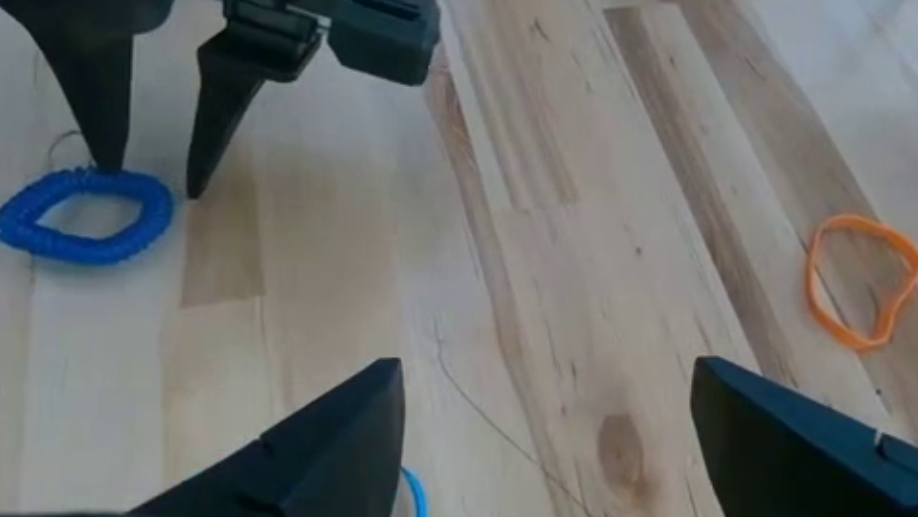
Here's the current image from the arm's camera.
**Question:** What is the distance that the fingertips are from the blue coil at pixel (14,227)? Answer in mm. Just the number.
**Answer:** 228

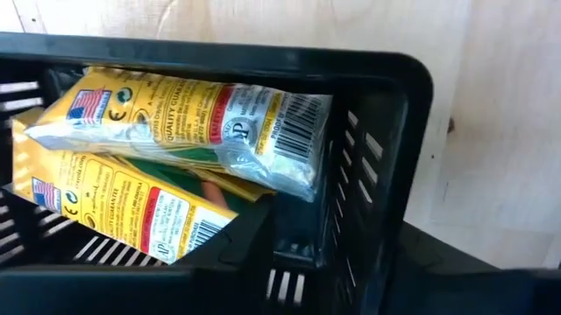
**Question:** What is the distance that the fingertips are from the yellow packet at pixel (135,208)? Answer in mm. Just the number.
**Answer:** 65

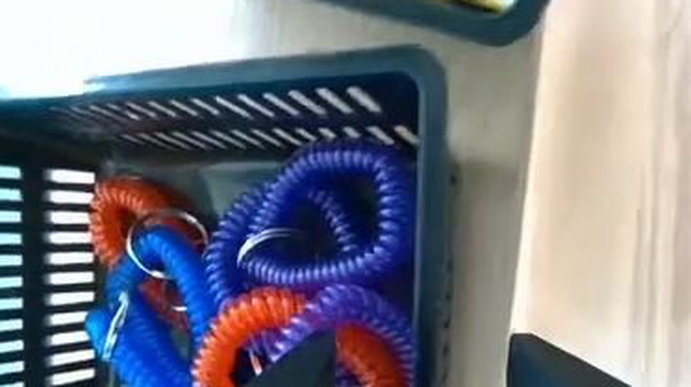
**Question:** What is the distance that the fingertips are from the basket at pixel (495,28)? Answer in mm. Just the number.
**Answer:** 87

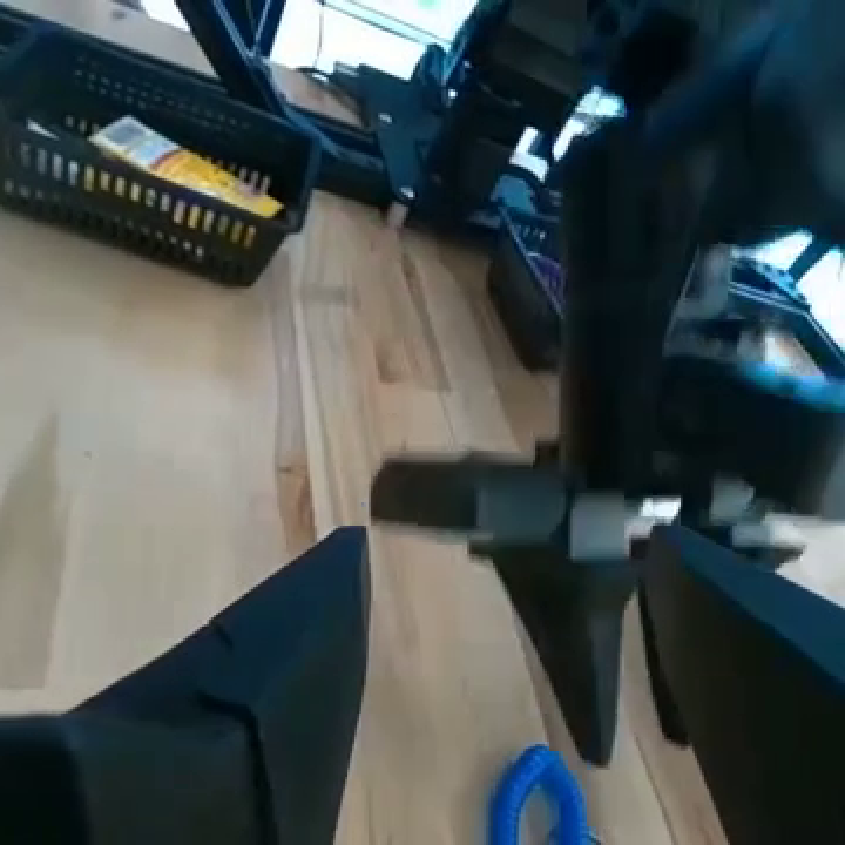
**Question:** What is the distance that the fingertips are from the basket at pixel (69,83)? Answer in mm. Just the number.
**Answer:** 429

